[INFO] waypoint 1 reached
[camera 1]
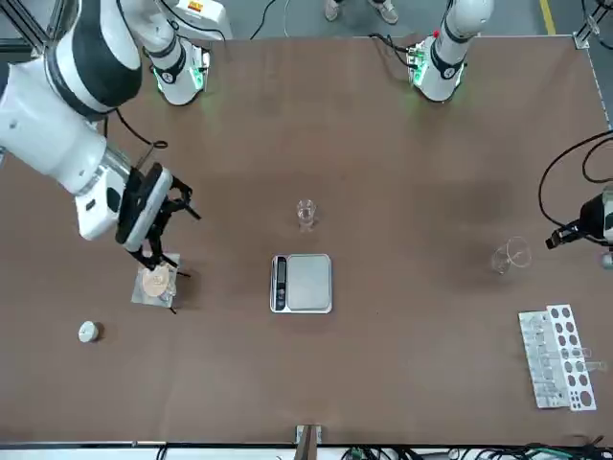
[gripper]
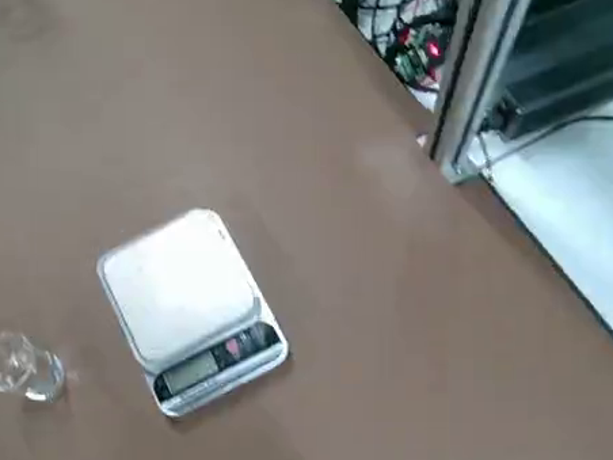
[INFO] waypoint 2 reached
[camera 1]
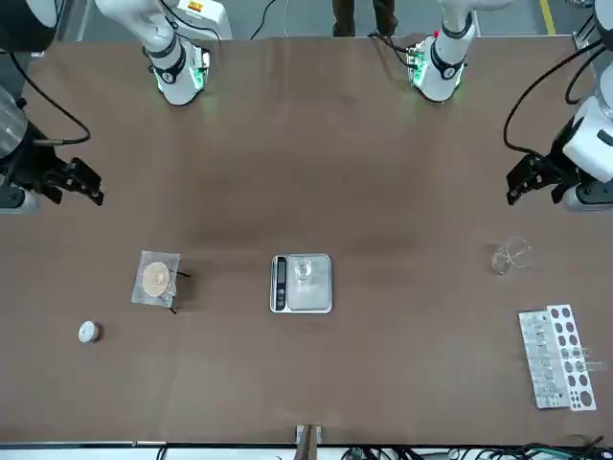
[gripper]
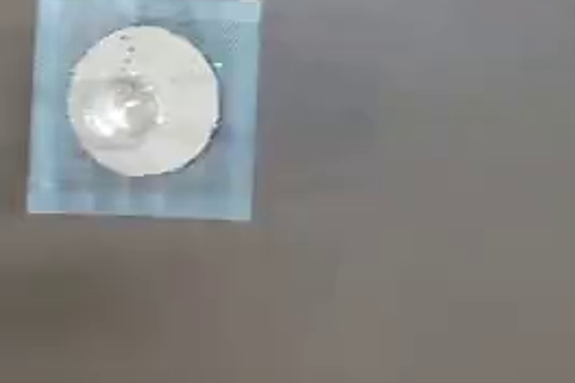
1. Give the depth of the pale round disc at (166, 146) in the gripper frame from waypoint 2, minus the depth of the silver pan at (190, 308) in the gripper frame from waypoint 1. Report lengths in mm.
-89 millimeters.
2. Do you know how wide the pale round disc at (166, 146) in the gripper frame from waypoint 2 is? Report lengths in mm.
Approx. 83 millimeters.
